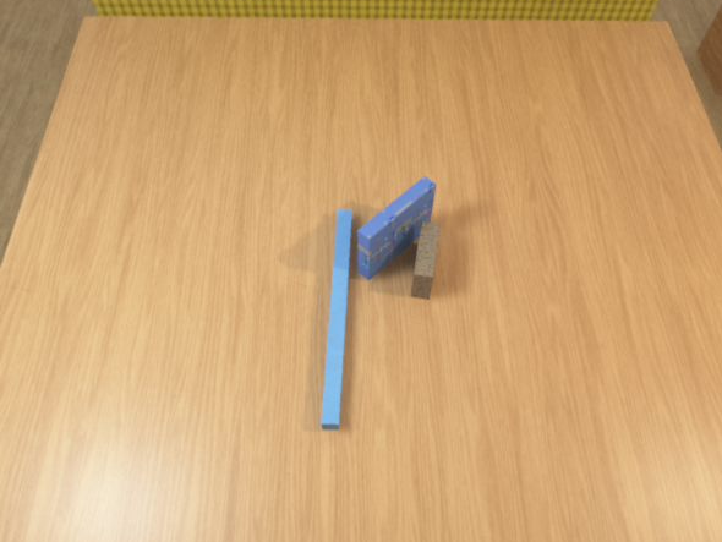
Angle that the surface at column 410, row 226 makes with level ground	90 deg
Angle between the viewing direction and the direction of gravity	32 deg
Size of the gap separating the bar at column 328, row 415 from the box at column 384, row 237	0.010 m
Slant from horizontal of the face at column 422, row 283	90 deg
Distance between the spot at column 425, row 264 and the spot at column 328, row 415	0.190 m
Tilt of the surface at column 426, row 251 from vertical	90 deg
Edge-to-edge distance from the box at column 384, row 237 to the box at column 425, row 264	0.008 m
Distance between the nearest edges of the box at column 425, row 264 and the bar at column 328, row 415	0.072 m
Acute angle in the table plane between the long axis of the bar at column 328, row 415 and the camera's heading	2 deg
